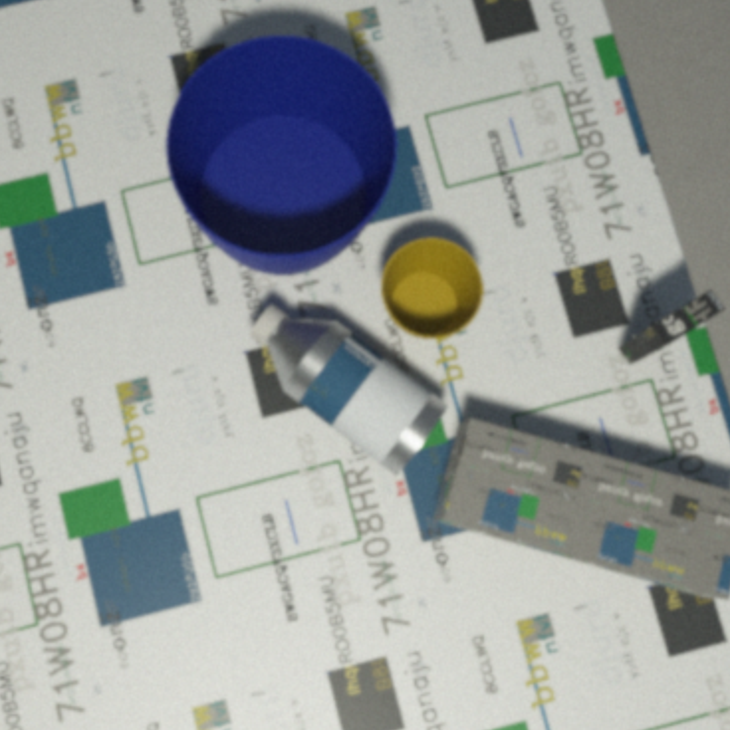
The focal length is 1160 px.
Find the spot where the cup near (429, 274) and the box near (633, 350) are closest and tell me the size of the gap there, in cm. 11 centimetres
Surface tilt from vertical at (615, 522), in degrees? 90 deg
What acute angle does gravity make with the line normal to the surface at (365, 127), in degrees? 82 deg
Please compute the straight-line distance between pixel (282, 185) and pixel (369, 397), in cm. 19 centimetres
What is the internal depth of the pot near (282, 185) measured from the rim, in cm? 11 centimetres
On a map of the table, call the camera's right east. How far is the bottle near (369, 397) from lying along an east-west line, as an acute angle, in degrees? 37 deg
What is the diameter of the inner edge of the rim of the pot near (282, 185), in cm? 16 centimetres
